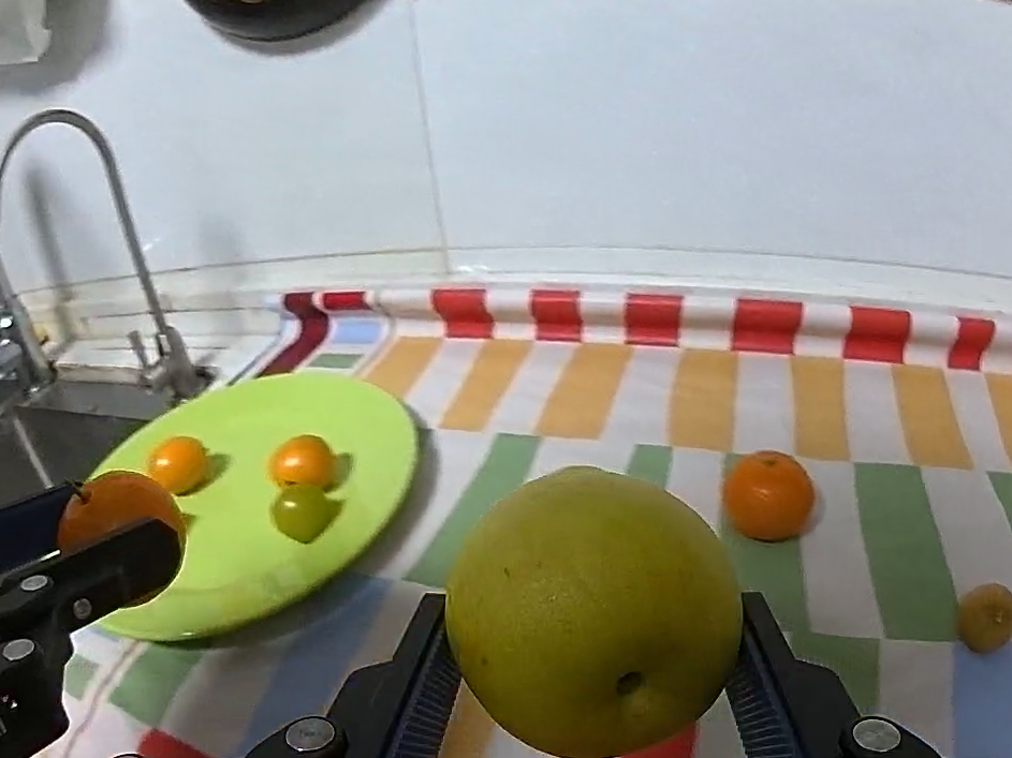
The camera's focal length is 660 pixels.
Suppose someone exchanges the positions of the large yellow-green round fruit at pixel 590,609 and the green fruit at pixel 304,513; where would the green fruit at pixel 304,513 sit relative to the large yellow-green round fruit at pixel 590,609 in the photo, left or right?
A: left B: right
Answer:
B
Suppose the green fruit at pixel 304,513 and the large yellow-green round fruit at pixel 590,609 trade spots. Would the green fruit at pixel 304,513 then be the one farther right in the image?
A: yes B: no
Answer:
A
